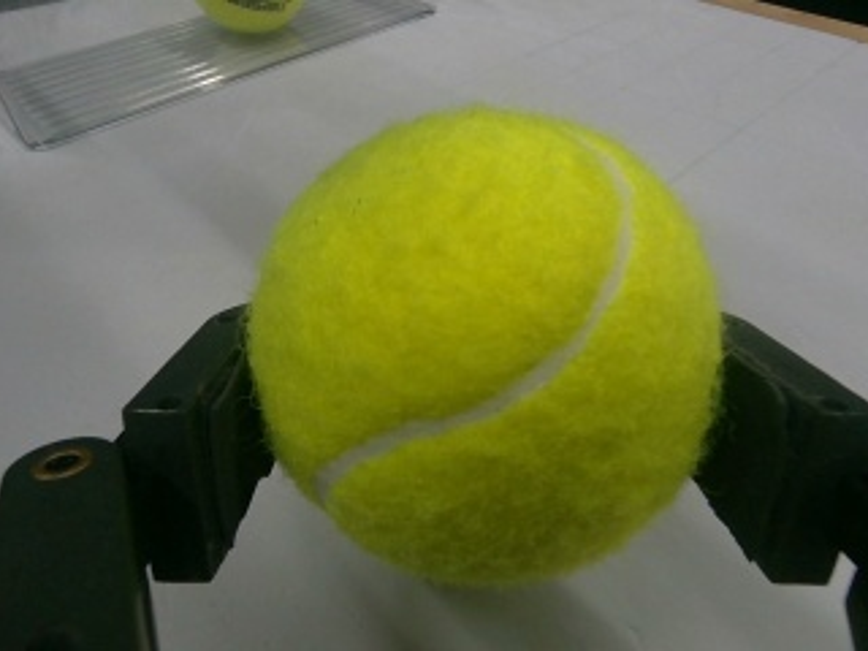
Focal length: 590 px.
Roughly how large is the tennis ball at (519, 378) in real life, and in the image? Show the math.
Actual span ~ 4.8 cm
Edge pixels: (332, 170), (647, 520)
Apparent span = sqrt((647 - 332)**2 + (520 - 170)**2) = 471 px
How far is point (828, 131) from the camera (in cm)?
25.7
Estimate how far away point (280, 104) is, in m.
0.276
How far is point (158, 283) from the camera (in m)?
0.187
